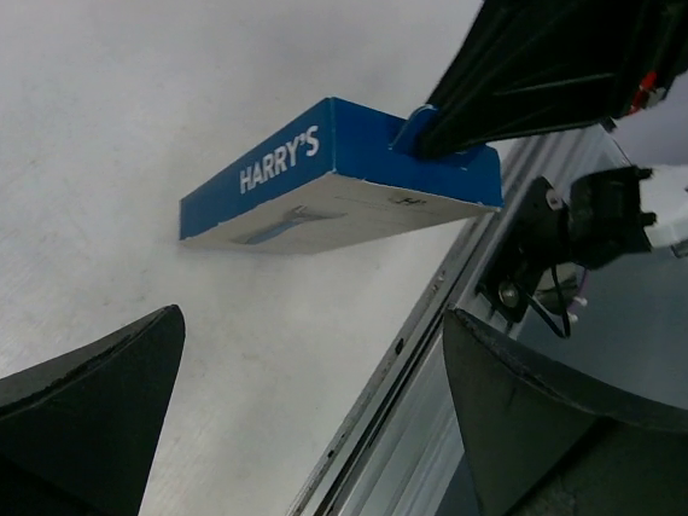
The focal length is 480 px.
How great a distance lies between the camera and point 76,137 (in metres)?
0.349

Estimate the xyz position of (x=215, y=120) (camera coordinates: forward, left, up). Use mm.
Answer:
(409, 112, 119)

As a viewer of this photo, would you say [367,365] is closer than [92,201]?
No

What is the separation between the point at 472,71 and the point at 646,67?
65 millimetres

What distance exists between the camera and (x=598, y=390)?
84mm

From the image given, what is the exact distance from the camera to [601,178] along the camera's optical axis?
464mm

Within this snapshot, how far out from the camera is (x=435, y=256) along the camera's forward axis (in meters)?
0.505

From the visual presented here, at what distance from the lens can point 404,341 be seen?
46.2 centimetres

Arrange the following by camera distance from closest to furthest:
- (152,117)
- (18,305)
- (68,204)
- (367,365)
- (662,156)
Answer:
(18,305) → (68,204) → (152,117) → (367,365) → (662,156)

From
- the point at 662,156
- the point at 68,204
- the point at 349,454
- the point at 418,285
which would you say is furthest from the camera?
the point at 662,156

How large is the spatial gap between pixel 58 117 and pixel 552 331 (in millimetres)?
549

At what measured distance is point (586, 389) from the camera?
8.5cm

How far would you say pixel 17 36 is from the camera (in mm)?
342

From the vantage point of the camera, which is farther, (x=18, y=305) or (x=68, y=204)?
(x=68, y=204)

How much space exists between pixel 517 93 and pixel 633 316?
0.596 metres

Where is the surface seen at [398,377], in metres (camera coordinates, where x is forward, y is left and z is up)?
(0.452, -0.052, -0.114)

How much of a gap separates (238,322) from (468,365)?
28.4 centimetres

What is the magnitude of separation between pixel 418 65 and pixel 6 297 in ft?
1.541

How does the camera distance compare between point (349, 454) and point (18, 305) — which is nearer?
point (18, 305)

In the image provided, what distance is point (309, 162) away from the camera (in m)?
0.201

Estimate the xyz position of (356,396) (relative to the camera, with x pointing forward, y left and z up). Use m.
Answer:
(0.422, -0.011, -0.123)

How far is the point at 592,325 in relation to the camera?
616mm

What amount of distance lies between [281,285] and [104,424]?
313 millimetres
